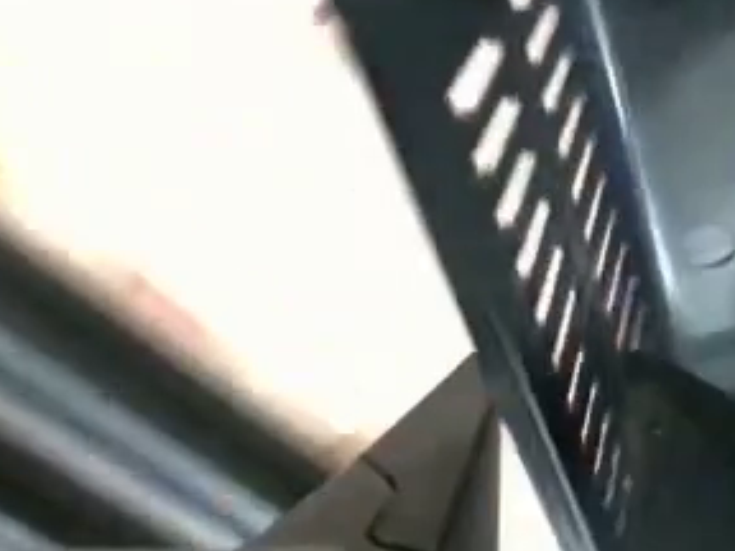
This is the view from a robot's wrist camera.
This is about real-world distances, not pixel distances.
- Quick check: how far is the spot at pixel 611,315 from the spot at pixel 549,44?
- 0.041 m
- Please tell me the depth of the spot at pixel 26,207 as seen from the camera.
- 0.159 m
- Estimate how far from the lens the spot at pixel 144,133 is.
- 0.146 m
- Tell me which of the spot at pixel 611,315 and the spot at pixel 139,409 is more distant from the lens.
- the spot at pixel 139,409
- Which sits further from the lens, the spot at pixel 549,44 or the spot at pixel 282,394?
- the spot at pixel 282,394
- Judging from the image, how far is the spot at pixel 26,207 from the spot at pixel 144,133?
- 0.030 m
